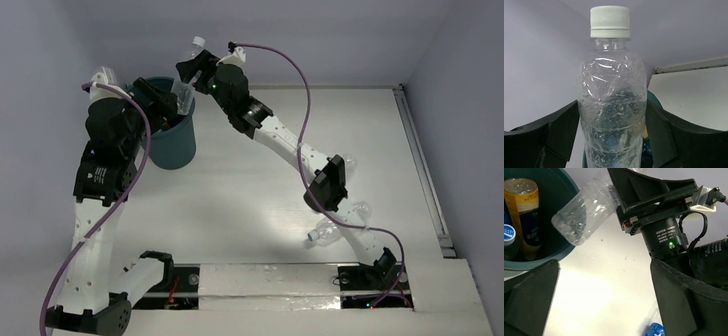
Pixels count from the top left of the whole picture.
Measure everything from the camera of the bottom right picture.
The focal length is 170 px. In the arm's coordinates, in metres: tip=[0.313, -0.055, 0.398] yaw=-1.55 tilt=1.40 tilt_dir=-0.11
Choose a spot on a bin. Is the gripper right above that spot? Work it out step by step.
Bin: at (562, 178)
Where the gripper would land: (518, 307)
Offset right in the image ~ -0.008 m, ignoring height (the point only appears right of the landing spot because of the viewpoint)
Offset up in the image ~ 0.223 m
Image right, in the arm's axes = (cos(yaw), sin(yaw)) = (cos(-1.55), sin(-1.55)) = (0.021, -1.000)
Image up, in the arm's axes = (-sin(yaw), cos(yaw)) = (1.000, 0.021)
Move = offset right * image right + offset up * image up = -0.008 * (0.021, -1.000) + 0.223 * (1.000, 0.021) = (0.223, 0.013) m
New position = tip + move = (0.313, -0.055) + (0.223, 0.013) = (0.536, -0.042) m
Length of the move = sqrt(0.223**2 + 0.013**2) = 0.223 m
Lined up (within 0.02 m)? 0.223 >= 0.02, so no
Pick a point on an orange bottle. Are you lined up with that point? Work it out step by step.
Orange bottle: at (523, 210)
Where the gripper would land: (518, 307)
Offset right in the image ~ -0.058 m, ignoring height (the point only appears right of the landing spot because of the viewpoint)
Offset up in the image ~ 0.167 m
Image right, in the arm's axes = (cos(yaw), sin(yaw)) = (cos(-1.55), sin(-1.55)) = (0.021, -1.000)
Image up, in the arm's axes = (-sin(yaw), cos(yaw)) = (1.000, 0.021)
Move = offset right * image right + offset up * image up = -0.058 * (0.021, -1.000) + 0.167 * (1.000, 0.021) = (0.166, 0.062) m
New position = tip + move = (0.313, -0.055) + (0.166, 0.062) = (0.479, 0.007) m
Length of the move = sqrt(0.166**2 + 0.062**2) = 0.177 m
Lined up (within 0.02 m)? 0.177 >= 0.02, so no
